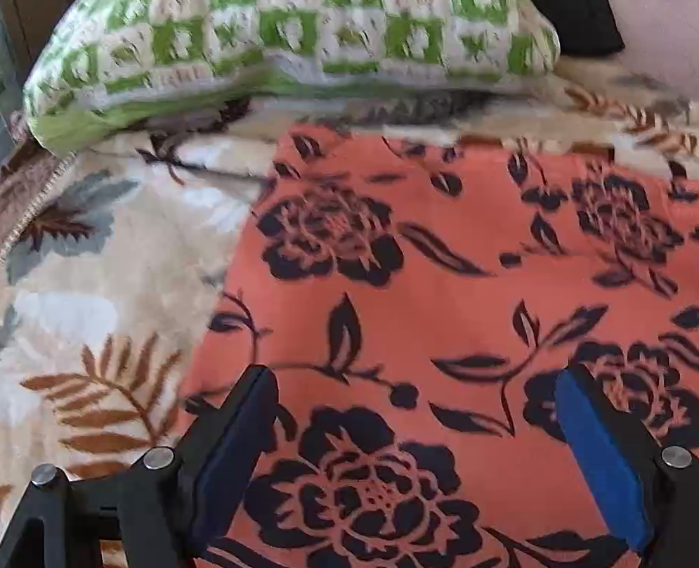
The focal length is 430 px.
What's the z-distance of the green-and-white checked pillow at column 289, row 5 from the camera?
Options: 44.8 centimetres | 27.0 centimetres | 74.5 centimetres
27.0 centimetres
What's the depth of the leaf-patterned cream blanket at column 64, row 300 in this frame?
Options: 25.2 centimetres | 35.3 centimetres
25.2 centimetres
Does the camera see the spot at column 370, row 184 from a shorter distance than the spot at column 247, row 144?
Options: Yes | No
Yes
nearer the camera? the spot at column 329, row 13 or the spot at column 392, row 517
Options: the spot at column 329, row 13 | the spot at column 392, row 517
the spot at column 392, row 517
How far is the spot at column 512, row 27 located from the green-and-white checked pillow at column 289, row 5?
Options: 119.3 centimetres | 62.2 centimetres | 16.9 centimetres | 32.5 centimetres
16.9 centimetres
